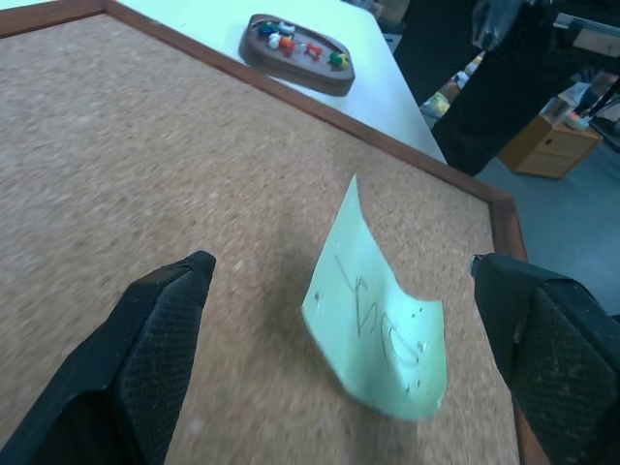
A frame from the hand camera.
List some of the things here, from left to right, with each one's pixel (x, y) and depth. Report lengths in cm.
- cork board: [126, 155]; 15.0 cm
- push pin: [274, 39]; 28.1 cm
- push pin: [285, 29]; 30.7 cm
- push pin: [286, 44]; 28.9 cm
- push pin: [314, 51]; 30.3 cm
- green sticky note: [385, 345]; 12.9 cm

